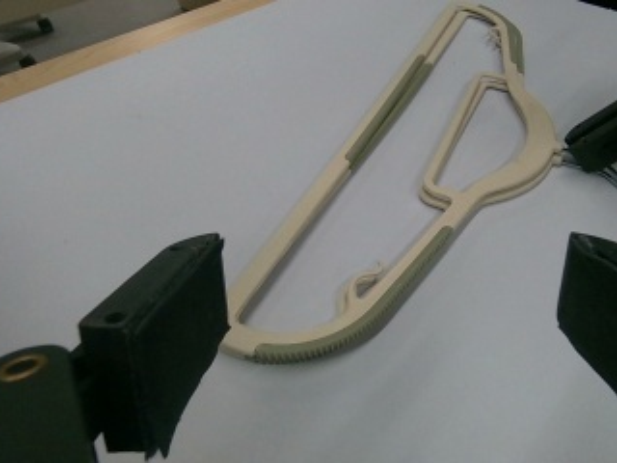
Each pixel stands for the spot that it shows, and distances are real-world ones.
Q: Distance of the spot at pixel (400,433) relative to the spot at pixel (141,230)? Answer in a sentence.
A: Taking depth into account, the spot at pixel (141,230) and the spot at pixel (400,433) are 18.0 cm apart.
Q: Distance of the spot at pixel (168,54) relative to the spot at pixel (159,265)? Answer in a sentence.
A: Taking depth into account, the spot at pixel (159,265) and the spot at pixel (168,54) are 36.5 cm apart.
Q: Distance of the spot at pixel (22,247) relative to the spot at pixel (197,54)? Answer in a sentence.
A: Taking depth into account, the spot at pixel (197,54) and the spot at pixel (22,247) are 22.8 cm apart.
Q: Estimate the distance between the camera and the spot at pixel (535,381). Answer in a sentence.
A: In camera coordinates, the spot at pixel (535,381) has a depth of 17.5 cm.
